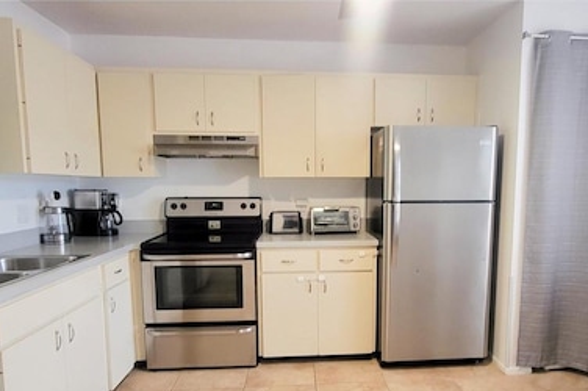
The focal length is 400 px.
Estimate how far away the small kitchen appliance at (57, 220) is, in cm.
271.9
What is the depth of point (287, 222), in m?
3.184
